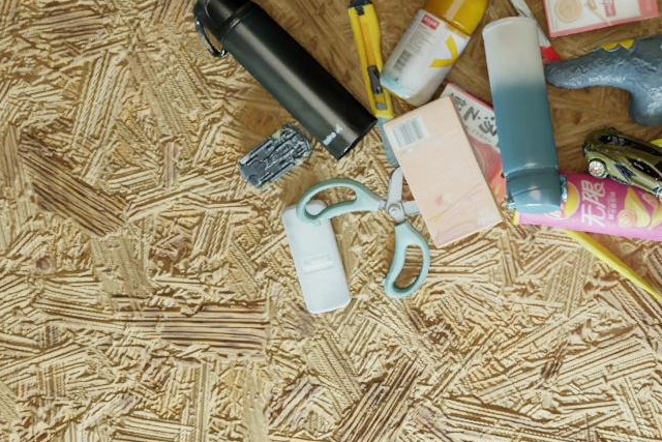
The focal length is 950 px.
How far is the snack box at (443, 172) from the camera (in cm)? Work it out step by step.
Edges: (416, 108), (470, 235)
True size parallel to the image plane ≈ 15.8 cm
Size in pixels = √((470 - 416)² + (235 - 108)²) = 138 px
Depth = focal length · true size / size in pixels = 950 · 15.8 / 138 = 108.8 cm
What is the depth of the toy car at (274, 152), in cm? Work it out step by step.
Edges: (245, 180), (304, 133)
True size parallel to the image plane ≈ 9.0 cm
Size in pixels = √((304 - 245)² + (180 - 133)²) = 75 px
Depth = focal length · true size / size in pixels = 950 · 9.0 / 75 = 114.0 cm
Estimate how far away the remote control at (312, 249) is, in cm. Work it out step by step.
Edges: (308, 202), (338, 309)
True size parallel to the image plane ≈ 13.5 cm
Size in pixels = √((338 - 308)² + (309 - 202)²) = 111 px
Depth = focal length · true size / size in pixels = 950 · 13.5 / 111 = 115.5 cm
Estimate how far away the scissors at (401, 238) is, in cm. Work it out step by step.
Edges: (313, 185), (424, 281)
True size parallel to the image plane ≈ 17.5 cm
Size in pixels = √((424 - 313)² + (281 - 185)²) = 147 px
Depth = focal length · true size / size in pixels = 950 · 17.5 / 147 = 113.1 cm
